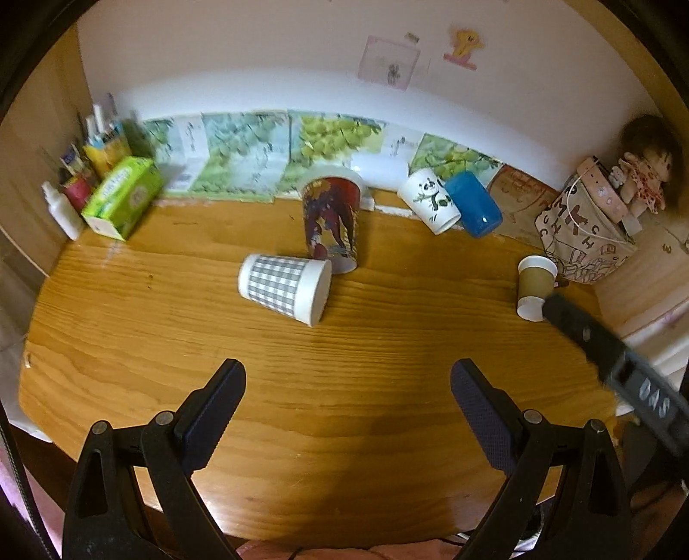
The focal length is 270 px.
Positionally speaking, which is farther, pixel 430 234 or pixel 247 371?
pixel 430 234

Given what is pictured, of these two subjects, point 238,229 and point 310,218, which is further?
point 238,229

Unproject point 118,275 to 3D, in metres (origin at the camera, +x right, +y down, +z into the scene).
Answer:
(-0.328, -0.018, 0.279)

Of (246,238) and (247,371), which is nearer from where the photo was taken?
(247,371)

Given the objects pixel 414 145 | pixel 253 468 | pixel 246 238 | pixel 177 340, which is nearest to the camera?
pixel 253 468

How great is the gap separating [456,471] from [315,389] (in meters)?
0.198

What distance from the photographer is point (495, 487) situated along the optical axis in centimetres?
22.7

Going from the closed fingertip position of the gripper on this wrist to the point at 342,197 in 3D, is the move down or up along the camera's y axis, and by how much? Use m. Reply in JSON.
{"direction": "up", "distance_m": 0.140}

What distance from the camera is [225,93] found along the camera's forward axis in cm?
29.5

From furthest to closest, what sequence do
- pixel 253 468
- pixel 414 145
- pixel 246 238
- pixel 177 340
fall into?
pixel 414 145 > pixel 246 238 > pixel 177 340 > pixel 253 468

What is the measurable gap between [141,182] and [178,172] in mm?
94

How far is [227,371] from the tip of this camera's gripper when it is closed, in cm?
5.9

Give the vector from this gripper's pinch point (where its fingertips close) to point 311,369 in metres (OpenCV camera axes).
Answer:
(-0.037, 0.052, 0.143)

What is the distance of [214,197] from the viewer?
0.362 m

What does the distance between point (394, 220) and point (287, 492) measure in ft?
1.265

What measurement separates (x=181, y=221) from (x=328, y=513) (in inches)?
16.83

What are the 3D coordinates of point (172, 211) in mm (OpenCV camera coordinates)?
(-272, -121, 340)

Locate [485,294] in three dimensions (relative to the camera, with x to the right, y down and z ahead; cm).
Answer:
(20.7, 0.9, 35.5)

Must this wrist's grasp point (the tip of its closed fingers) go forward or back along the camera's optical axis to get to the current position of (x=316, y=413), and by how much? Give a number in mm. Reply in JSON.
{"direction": "forward", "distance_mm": 122}

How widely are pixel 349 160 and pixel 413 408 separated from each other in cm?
35.3

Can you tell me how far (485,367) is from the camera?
30.3 centimetres

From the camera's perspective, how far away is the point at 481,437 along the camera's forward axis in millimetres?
75

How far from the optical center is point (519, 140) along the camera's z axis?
32.3cm

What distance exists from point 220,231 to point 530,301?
0.451m

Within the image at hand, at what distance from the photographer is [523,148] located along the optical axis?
0.333m

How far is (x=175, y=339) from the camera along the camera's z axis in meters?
0.260

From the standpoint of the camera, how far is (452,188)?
39.0 centimetres
